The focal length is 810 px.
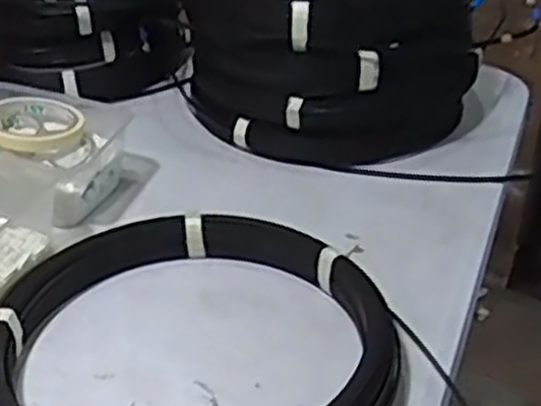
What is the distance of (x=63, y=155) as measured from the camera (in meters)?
0.723

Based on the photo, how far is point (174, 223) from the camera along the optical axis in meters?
0.657

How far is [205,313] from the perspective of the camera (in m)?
0.621

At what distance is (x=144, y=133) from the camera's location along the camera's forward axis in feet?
2.779

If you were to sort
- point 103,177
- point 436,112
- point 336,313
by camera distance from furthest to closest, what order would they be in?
1. point 436,112
2. point 103,177
3. point 336,313

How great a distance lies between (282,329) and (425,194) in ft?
0.718

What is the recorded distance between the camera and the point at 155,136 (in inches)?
33.23

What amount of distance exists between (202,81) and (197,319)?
302mm

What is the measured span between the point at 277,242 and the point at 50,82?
38.7 cm

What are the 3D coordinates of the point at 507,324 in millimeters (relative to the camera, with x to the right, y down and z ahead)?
(471, 243, 1655)

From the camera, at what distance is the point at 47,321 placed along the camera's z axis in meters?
0.615

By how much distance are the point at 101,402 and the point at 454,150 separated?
43.8 cm

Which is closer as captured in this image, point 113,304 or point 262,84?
point 113,304

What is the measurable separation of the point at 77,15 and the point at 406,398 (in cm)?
53.0

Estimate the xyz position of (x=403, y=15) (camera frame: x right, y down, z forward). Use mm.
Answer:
(124, -175, 796)

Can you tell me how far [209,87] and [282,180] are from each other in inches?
5.07

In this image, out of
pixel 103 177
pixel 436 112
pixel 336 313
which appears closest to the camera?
pixel 336 313

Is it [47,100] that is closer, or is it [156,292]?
[156,292]

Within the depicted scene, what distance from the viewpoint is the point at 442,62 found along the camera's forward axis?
0.764m

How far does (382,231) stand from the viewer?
0.700 meters

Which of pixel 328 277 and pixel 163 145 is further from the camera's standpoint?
pixel 163 145

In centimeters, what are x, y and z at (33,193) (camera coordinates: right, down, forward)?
(-20.6, -0.8, 68.9)

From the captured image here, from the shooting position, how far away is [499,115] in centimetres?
87.9
